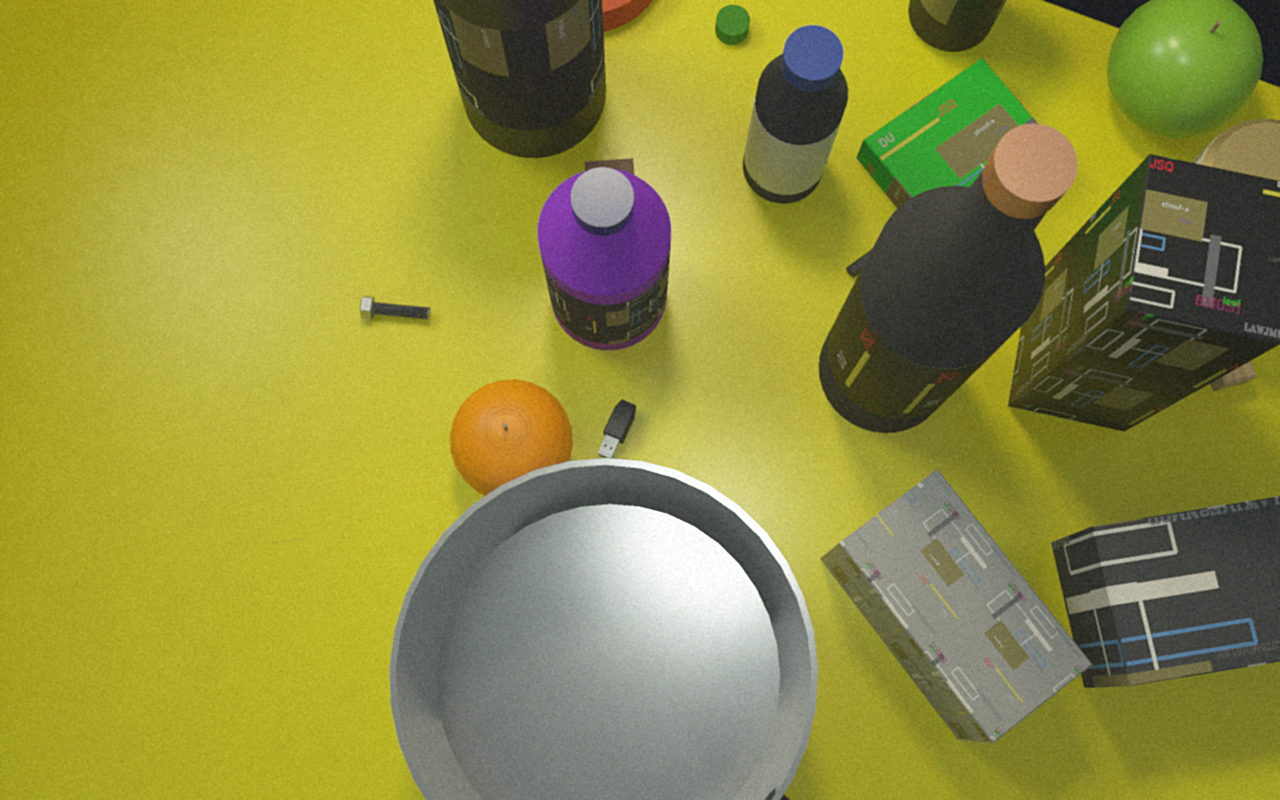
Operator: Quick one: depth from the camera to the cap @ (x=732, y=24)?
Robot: 0.804 metres.
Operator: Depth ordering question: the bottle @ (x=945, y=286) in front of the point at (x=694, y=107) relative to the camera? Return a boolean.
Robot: True
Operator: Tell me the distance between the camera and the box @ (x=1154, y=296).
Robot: 0.579 metres.
